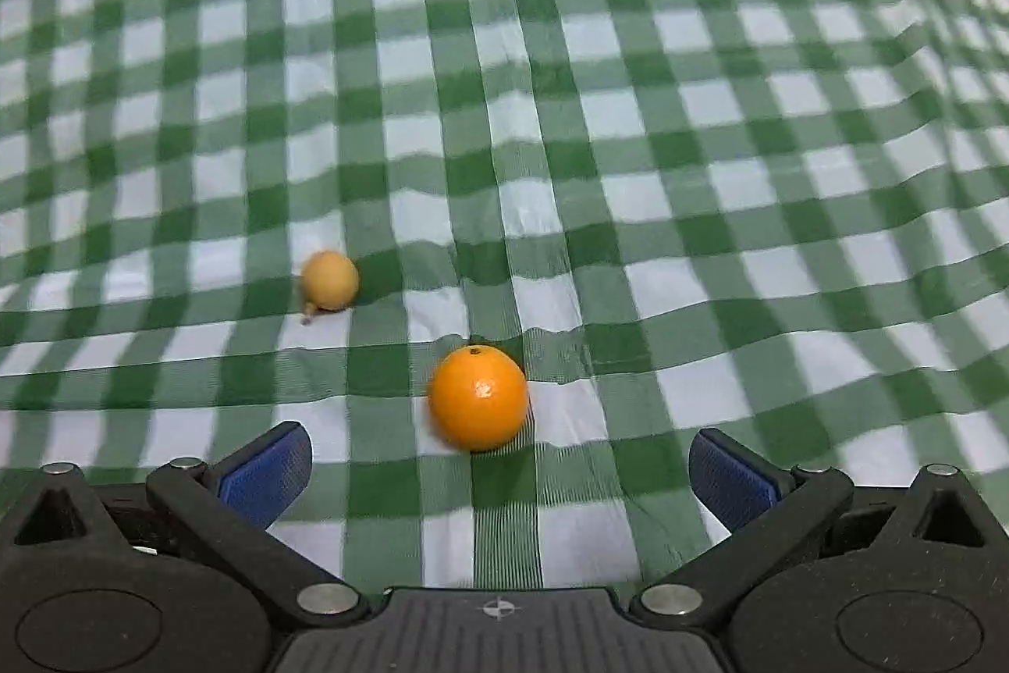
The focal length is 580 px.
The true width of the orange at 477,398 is 0.039 m.
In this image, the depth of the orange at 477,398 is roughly 0.204 m.
